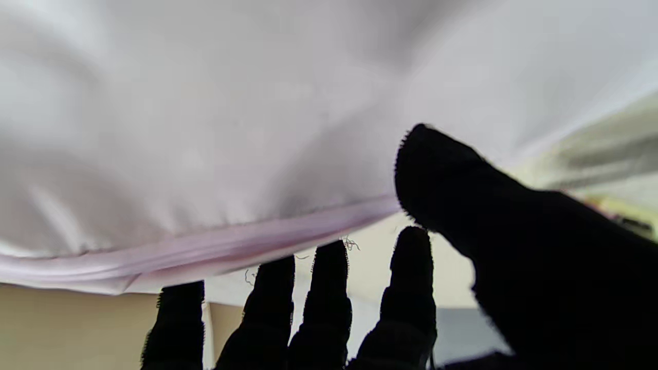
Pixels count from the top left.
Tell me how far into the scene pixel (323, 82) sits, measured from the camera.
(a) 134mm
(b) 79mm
(a)
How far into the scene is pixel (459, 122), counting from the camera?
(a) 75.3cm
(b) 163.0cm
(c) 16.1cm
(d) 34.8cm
(c)
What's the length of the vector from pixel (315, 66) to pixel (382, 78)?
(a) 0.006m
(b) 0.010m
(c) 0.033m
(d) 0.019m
(c)
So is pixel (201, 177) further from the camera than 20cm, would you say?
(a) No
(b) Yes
(a)
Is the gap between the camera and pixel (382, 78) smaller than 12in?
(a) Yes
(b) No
(a)
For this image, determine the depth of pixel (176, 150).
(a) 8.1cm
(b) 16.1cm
(b)
